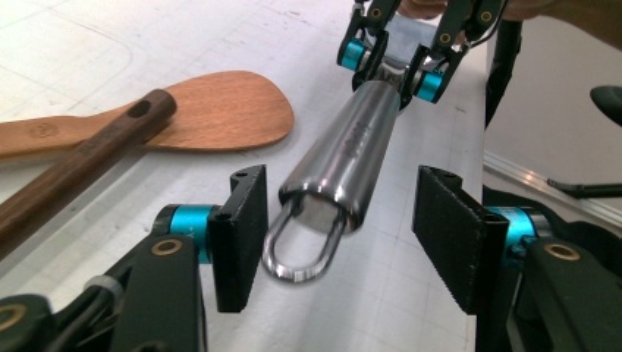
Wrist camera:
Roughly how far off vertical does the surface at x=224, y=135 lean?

88 deg

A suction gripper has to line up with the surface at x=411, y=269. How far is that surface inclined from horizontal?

0 deg

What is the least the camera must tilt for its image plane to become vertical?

51 deg

